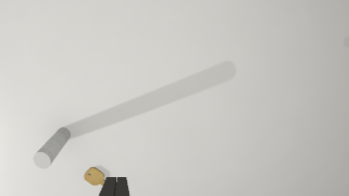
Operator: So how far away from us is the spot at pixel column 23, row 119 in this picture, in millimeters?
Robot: 222 mm
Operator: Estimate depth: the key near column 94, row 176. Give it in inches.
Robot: 9.8 in
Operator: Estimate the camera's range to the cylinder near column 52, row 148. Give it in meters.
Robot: 0.179 m
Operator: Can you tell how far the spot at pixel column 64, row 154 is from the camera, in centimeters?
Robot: 24.1 cm
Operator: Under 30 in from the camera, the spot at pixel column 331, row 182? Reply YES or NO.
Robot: YES
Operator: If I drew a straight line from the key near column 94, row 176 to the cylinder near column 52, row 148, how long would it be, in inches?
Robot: 3.5 in
